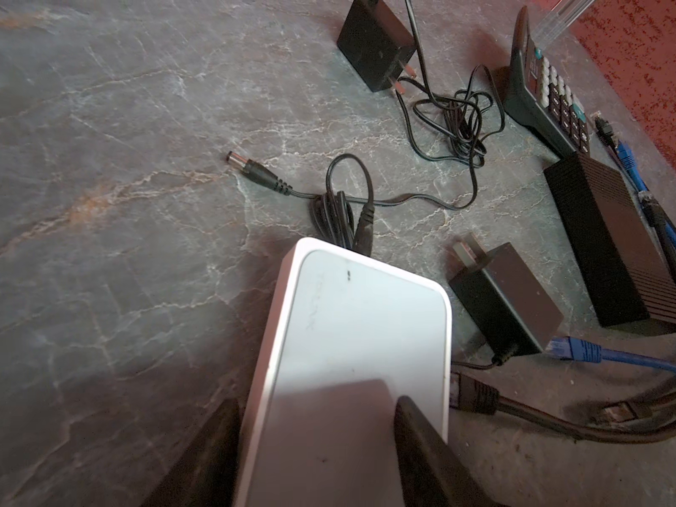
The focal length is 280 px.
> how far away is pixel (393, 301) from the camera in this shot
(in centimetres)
10.9cm
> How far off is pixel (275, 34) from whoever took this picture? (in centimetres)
19.8cm
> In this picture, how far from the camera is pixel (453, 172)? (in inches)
8.9in
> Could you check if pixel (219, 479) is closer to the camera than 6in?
Yes
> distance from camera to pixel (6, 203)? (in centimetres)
9.6cm
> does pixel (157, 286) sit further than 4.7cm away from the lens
Yes
